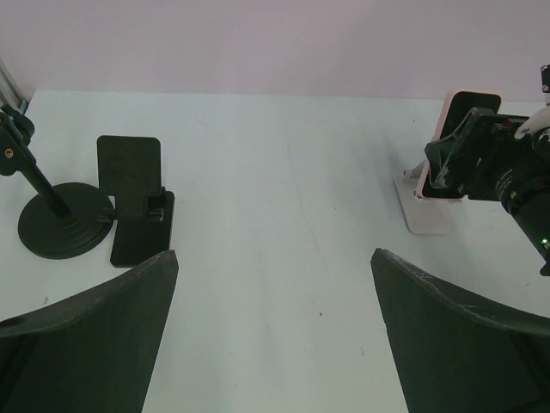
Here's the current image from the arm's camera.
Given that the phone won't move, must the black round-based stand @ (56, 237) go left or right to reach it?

right

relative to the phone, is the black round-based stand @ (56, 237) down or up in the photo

down

